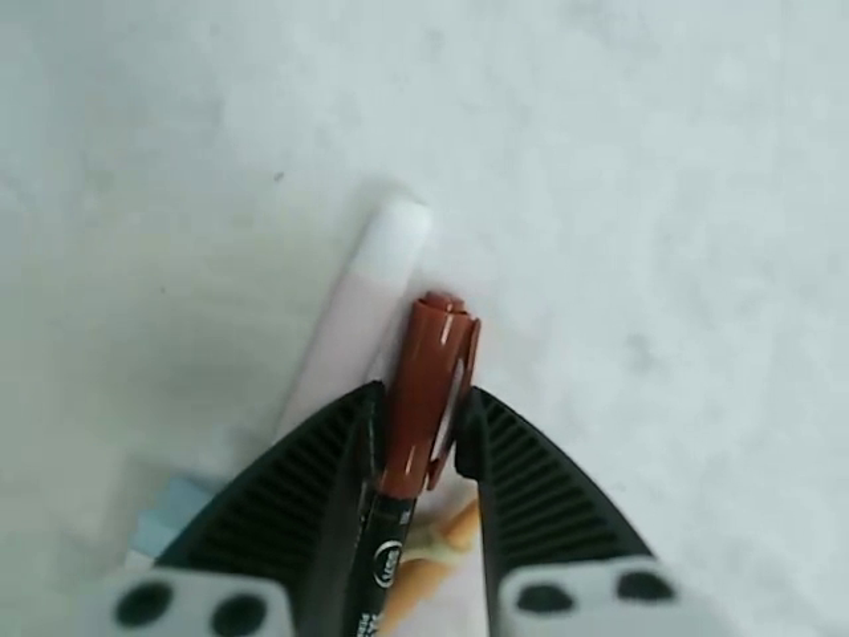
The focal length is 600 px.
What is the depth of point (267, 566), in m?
0.084
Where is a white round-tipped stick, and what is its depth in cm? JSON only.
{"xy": [377, 266], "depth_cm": 12.2}
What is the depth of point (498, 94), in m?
0.108
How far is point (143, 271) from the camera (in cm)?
12.7
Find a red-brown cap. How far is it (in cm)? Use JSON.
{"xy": [433, 352], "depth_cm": 12.5}
